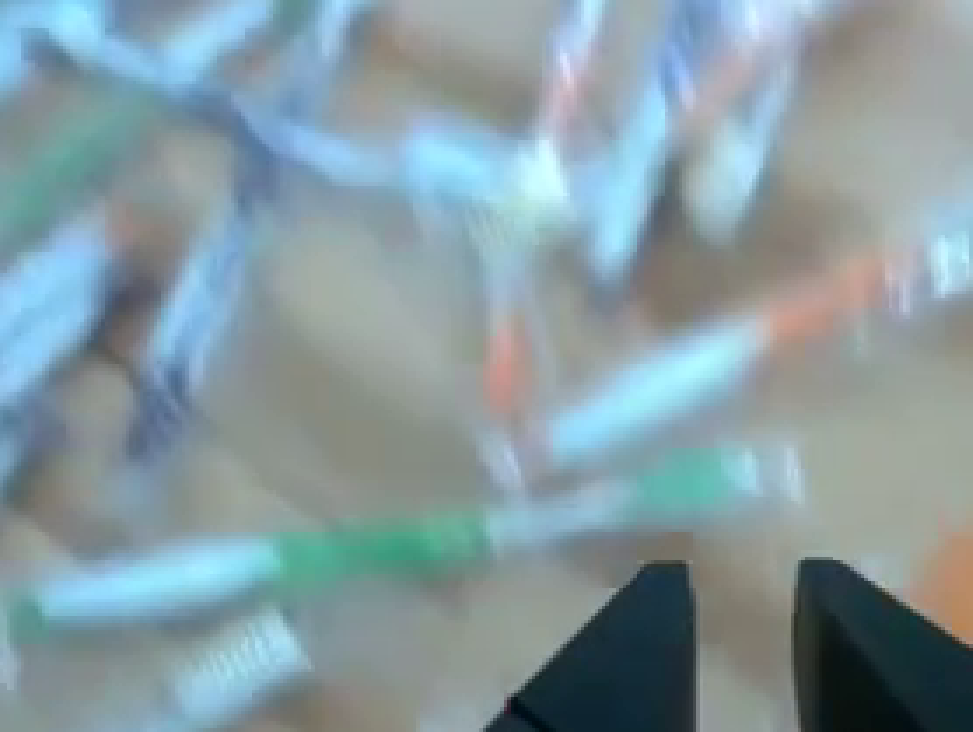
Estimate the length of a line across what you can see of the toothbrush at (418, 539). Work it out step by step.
Real size ≈ 19.8 cm
Edge pixels: (9, 615), (797, 470)
Size in the image = √((797 − 9)² + (615 − 470)²) = 801 px
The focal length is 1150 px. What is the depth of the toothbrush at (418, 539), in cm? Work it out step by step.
Distance = focal length × real size ÷ size in the image = 1150 × 19.8 ÷ 801 = 28.4 cm
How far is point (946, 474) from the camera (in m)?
0.271
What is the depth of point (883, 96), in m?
0.318
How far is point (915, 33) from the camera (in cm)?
32.6
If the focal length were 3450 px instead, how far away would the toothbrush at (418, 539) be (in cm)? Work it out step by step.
Distance = focal length × real size ÷ size in the image = 3450 × 19.8 ÷ 801 = 85.3 cm
